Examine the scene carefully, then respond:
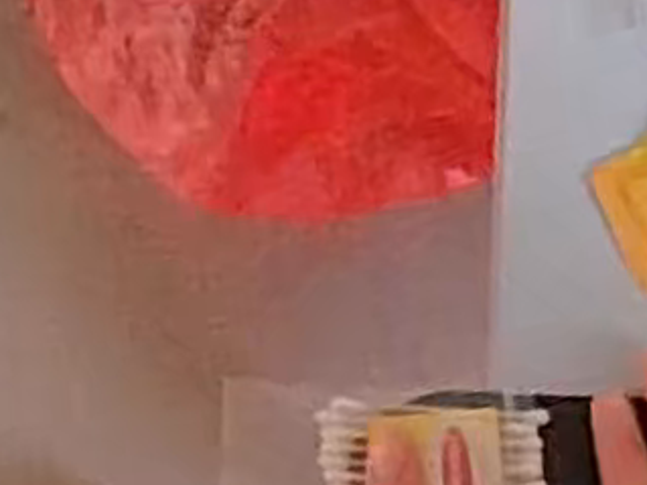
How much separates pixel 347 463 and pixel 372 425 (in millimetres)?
16

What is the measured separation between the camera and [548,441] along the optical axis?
46.9 centimetres

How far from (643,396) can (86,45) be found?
51.5cm

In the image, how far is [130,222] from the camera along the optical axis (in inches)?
38.28

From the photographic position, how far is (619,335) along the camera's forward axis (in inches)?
18.64

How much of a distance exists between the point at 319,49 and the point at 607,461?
0.397 meters

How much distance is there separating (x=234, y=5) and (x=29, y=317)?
11.80 inches

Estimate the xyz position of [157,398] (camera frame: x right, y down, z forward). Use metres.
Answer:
(-0.112, 0.105, 0.958)

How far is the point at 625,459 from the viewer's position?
0.457 metres

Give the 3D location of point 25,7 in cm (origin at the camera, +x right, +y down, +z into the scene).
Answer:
(-19.3, -15.2, 93.3)

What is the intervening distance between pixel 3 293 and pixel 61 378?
0.238 ft

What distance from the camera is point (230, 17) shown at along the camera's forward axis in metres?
0.795

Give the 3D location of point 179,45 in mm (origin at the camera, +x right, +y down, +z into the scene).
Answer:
(-82, -111, 817)

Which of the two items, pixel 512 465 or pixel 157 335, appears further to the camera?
pixel 157 335

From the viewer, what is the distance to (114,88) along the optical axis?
2.821 ft

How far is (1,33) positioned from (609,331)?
0.631 metres

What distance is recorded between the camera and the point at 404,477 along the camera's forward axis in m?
0.447

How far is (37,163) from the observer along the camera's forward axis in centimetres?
98.5

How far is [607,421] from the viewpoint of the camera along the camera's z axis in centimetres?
46.5
